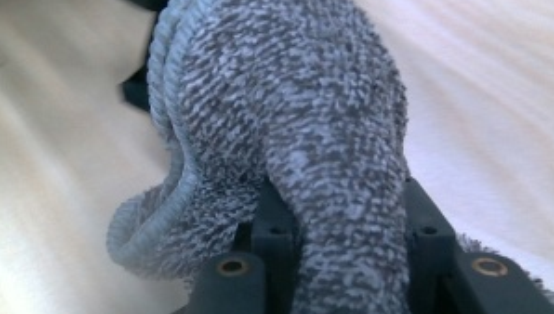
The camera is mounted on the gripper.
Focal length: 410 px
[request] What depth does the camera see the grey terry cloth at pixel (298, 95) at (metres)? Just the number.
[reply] 0.082
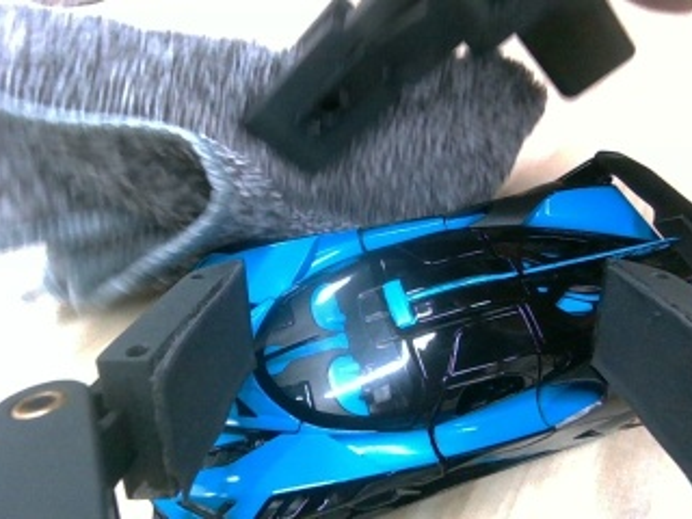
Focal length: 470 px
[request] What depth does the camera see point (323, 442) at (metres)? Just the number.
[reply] 0.093
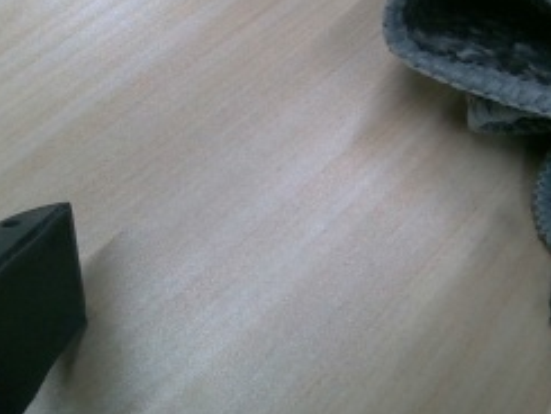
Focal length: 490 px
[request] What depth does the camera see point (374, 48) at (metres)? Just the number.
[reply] 0.130
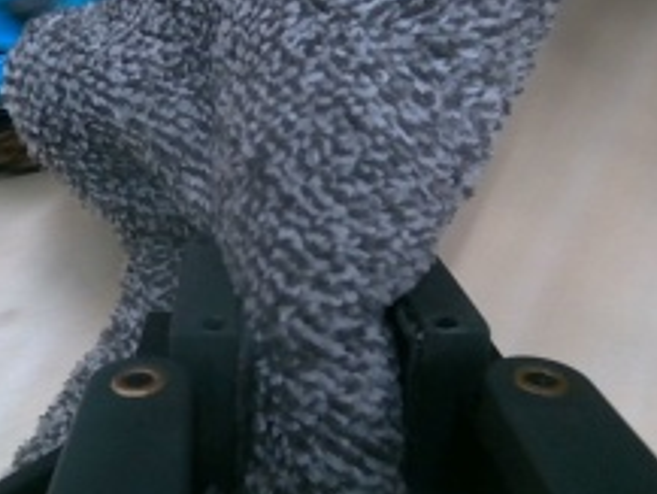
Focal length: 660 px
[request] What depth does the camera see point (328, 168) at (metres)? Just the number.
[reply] 0.076
